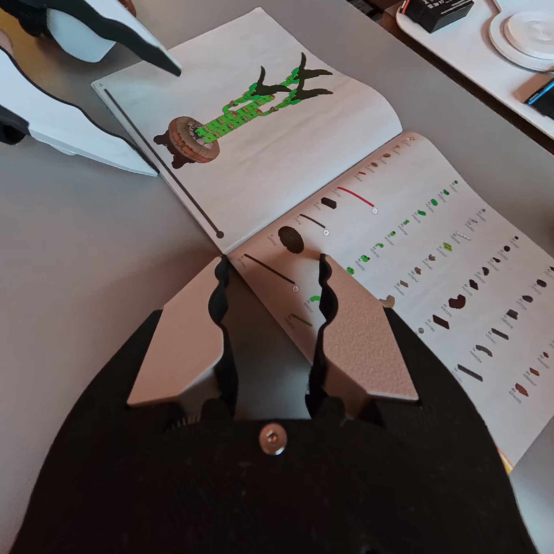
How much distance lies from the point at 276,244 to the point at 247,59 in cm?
18.6

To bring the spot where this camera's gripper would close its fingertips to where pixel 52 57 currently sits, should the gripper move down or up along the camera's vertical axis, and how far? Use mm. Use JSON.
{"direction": "up", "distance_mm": 181}

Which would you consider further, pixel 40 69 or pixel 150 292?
pixel 40 69

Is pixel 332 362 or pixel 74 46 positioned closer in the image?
pixel 332 362

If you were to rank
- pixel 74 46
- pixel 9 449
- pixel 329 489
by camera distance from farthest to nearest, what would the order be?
pixel 74 46, pixel 9 449, pixel 329 489

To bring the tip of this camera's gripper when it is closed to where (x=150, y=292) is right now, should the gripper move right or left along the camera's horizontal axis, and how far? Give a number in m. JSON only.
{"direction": "left", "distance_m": 0.079}

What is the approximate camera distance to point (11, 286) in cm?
14.6

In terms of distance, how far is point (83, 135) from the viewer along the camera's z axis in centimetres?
13.5

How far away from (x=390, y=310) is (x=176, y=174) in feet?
0.555

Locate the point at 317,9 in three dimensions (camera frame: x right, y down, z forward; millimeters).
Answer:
(41, -269, 234)

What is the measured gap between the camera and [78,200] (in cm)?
16.5

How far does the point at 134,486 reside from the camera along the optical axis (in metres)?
0.044

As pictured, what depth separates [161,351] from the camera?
0.245 ft

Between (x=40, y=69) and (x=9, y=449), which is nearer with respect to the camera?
(x=9, y=449)

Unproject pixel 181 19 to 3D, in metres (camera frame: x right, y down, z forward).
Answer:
(-0.092, -0.249, 0.225)

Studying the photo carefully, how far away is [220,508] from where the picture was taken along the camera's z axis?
0.041 m

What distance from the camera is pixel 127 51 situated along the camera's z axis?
0.209 m

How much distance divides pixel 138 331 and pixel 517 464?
0.200 meters

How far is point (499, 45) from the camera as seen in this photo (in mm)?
212

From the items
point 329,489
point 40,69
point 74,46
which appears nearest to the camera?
point 329,489

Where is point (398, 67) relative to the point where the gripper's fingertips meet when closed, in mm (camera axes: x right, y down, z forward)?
(113, -178, 59)

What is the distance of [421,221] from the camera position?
16.5cm

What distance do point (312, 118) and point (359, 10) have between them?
16.9 cm

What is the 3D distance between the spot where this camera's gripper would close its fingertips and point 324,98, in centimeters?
15.0

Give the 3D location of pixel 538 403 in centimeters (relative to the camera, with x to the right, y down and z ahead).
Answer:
(15.0, 7.3, 13.3)

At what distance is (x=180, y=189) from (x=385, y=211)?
0.484ft

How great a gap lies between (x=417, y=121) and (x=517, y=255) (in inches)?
5.08
